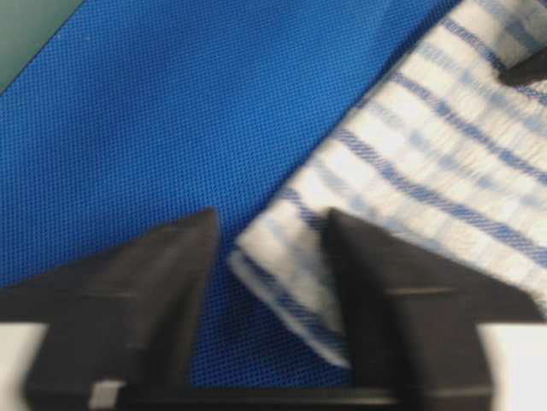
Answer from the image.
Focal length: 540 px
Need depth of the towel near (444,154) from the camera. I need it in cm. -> ~17.0 cm
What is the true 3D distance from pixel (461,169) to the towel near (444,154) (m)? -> ~0.007 m
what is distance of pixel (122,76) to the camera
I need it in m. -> ~0.193 m
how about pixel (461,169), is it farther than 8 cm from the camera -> yep
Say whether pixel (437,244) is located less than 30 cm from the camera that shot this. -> yep
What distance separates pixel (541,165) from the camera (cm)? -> ~16.4 cm
